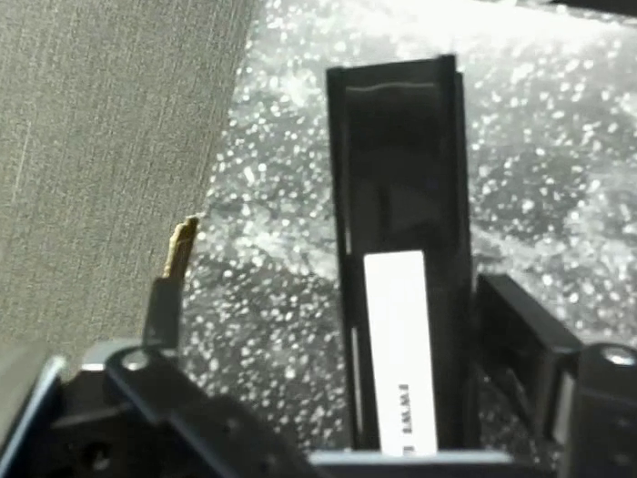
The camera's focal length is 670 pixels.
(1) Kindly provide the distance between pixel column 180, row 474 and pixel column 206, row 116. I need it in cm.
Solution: About 118 centimetres apart.
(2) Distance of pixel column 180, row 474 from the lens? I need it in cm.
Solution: It's about 10 centimetres away.
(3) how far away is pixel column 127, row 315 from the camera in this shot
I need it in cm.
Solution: I'd estimate 126 centimetres.
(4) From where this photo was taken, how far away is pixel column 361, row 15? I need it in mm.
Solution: Somewhere near 216 millimetres.
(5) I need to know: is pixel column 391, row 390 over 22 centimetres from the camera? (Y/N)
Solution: N
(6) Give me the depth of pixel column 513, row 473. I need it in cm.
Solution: Around 10 centimetres.
